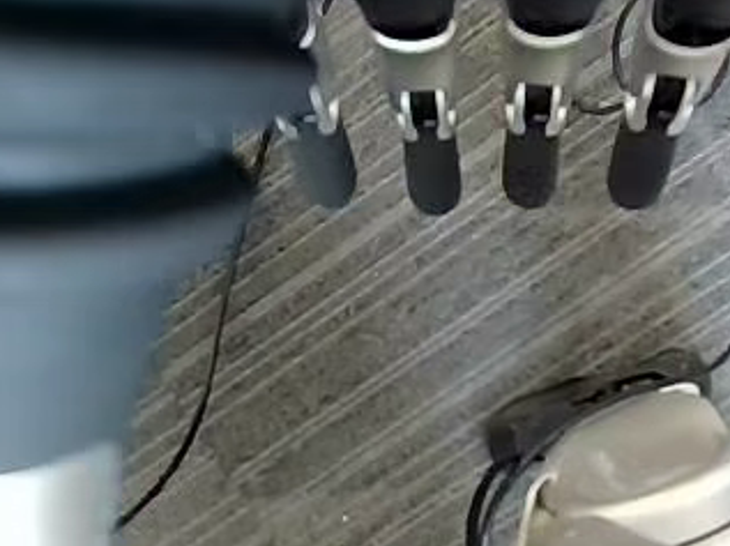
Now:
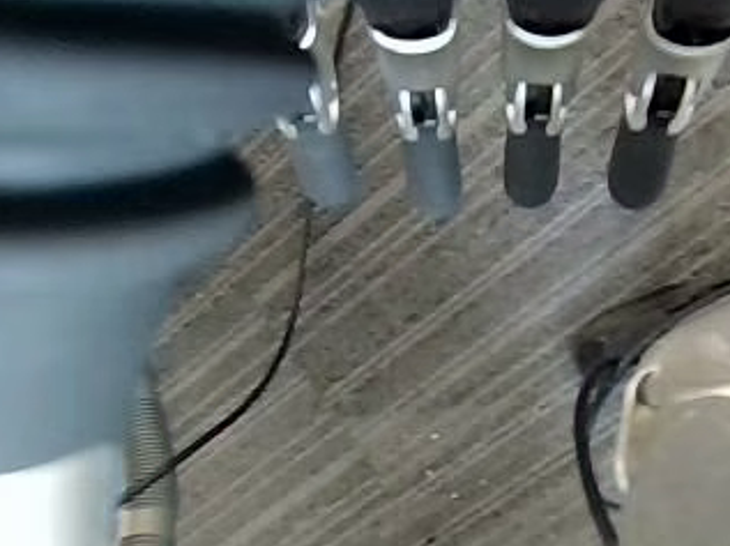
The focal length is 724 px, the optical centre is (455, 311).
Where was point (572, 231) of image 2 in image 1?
[486, 322]
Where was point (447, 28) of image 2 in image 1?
on the gripper
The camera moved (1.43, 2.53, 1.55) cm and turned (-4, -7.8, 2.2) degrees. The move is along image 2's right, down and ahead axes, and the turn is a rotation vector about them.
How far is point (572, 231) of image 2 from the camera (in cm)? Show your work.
In image 1: (486, 322)
Lens distortion: small
With the camera's turn undone = (486, 322) rotated by (4, 7.8, -2.2) degrees = (586, 268)
Shift in y = 268 − 231 = 37 px
Pixels from centre = 268 − 311 = -43 px
Depth = (focal length × move down − pixels from centre × move ahead) ÷ shift = (724 × 2.53 − (-43) × 1.55) ÷ 37 = (1831.72 − (-66.65)) ÷ 37 = 1898.37 ÷ 37 = 51.3 cm
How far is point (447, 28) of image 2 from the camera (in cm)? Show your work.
In image 1: it moves with the camera, so can't triangulate
Estimated depth ≈ 14.0 cm
